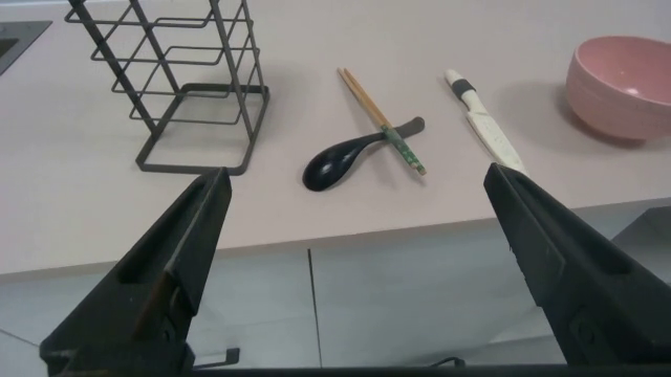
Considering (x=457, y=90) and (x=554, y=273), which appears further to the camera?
(x=457, y=90)

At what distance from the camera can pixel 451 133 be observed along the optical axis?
1.376ft

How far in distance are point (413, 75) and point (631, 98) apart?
0.840 ft

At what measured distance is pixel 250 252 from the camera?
0.316m

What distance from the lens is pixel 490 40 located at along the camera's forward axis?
0.601m

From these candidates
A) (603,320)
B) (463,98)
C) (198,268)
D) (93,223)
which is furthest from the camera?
(463,98)

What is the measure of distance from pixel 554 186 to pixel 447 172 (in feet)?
0.370

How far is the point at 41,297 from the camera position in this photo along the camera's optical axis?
0.359 m

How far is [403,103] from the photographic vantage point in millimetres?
460

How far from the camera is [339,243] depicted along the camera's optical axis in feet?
1.069

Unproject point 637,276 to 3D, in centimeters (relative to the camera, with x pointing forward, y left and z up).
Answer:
(7.5, -6.6, -1.8)

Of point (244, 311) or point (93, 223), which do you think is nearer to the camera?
point (93, 223)

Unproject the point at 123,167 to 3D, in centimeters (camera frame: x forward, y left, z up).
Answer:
(37.5, 22.9, 3.0)

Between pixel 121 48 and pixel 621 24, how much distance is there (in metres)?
0.921

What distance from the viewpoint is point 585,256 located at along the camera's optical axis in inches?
3.28

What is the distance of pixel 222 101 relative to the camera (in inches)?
17.68

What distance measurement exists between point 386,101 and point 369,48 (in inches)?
5.98

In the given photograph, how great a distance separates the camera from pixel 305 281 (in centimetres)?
41.7

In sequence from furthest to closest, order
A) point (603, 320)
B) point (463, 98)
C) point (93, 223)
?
point (463, 98) > point (93, 223) > point (603, 320)

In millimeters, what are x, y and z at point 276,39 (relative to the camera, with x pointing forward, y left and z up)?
(579, 97, 260)

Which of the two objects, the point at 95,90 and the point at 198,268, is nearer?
the point at 198,268

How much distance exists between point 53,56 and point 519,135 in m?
0.695

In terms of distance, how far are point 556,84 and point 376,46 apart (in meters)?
0.276
